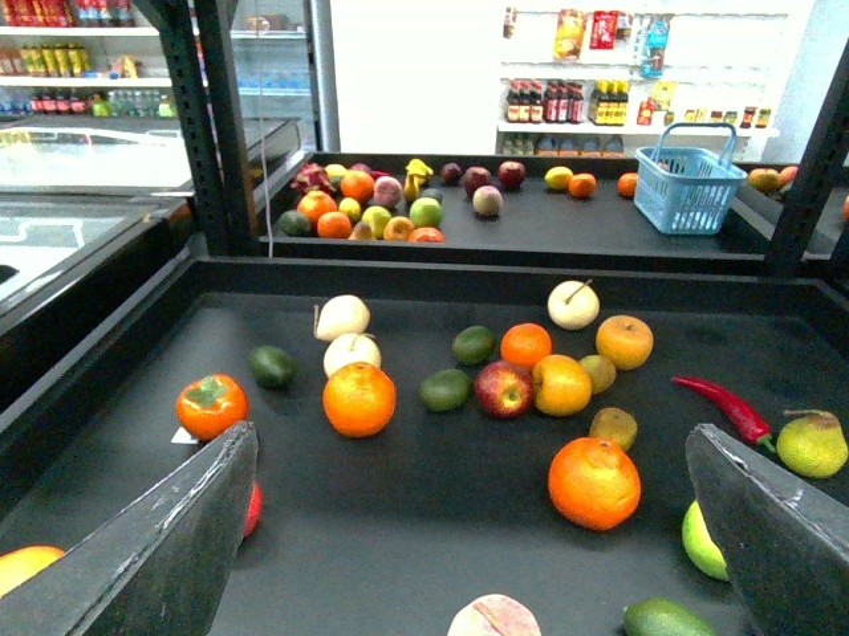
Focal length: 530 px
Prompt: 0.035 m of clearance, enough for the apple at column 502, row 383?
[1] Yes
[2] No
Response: [2]

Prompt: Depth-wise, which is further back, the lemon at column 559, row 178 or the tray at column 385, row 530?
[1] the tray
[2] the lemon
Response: [2]

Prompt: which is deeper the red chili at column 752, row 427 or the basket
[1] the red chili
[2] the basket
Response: [2]

